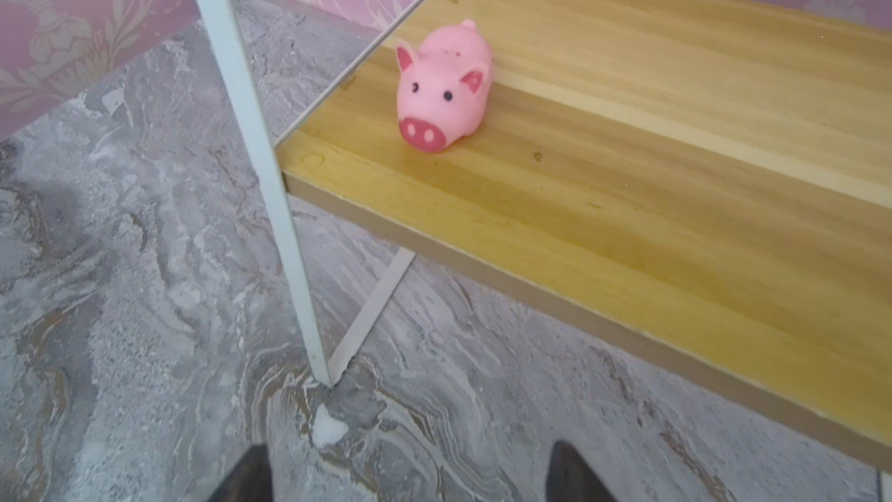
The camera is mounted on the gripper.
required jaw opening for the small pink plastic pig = 31 mm
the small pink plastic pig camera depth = 158 mm
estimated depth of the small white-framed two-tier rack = 159 mm
